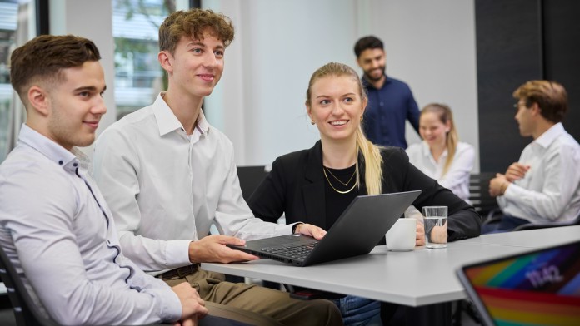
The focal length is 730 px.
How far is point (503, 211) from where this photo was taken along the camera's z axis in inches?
175

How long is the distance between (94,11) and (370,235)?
4.27 m

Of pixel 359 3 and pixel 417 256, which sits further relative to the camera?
pixel 359 3

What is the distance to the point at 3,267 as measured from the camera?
4.77ft

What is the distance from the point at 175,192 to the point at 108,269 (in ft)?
2.14

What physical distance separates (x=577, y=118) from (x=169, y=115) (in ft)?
12.0

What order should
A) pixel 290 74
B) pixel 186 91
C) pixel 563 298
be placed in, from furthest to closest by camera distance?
1. pixel 290 74
2. pixel 186 91
3. pixel 563 298

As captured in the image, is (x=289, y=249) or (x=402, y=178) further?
(x=402, y=178)

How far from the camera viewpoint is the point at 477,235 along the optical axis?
245 centimetres

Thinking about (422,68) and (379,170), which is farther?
(422,68)

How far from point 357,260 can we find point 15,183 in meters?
0.90

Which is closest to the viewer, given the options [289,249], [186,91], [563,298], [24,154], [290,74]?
[563,298]

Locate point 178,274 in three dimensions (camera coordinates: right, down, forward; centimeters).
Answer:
(-34, 34, 226)

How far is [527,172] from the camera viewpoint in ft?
14.5

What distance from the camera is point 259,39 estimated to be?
22.2 feet

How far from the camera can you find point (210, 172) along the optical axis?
2498 mm

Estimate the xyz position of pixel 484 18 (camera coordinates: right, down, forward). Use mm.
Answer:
(1545, -1148, 5793)

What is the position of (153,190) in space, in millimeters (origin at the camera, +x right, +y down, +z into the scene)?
(-426, 87, 2283)

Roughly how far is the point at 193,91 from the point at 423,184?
0.90 meters

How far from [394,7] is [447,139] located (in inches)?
101

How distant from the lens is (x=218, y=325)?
1948mm

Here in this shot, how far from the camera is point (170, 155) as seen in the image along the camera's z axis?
236cm

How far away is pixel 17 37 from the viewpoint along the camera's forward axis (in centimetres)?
566
